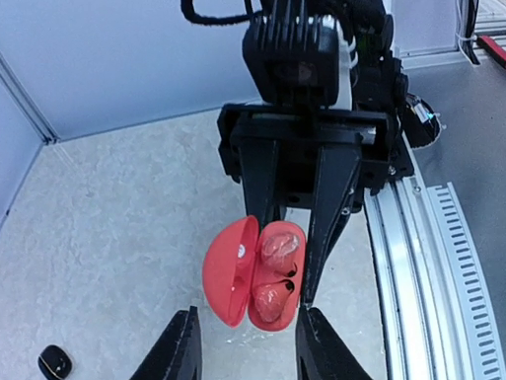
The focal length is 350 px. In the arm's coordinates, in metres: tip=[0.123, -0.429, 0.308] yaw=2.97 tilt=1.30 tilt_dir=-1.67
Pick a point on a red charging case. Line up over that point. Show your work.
Red charging case: pixel (234, 268)
Going straight down, the gripper lands: below the picture
Offset right in the picture ~ -0.010 m
Offset up in the picture ~ 0.030 m
Picture right, in the arm's axes = (cos(yaw), sin(yaw)) = (cos(2.97), sin(2.97)) = (-0.985, 0.171)
Picture up, in the arm's axes = (-sin(yaw), cos(yaw)) = (-0.171, -0.985)
Move = offset right * picture right + offset up * picture up = -0.010 * (-0.985, 0.171) + 0.030 * (-0.171, -0.985) = (0.005, -0.031) m
Goal = tip + move = (0.123, -0.429) + (0.005, -0.031) = (0.128, -0.460) m
Length of the move = sqrt(0.005**2 + (-0.031)**2) = 0.031 m
Lined up already (within 0.02 m)? 0.031 >= 0.02, so no
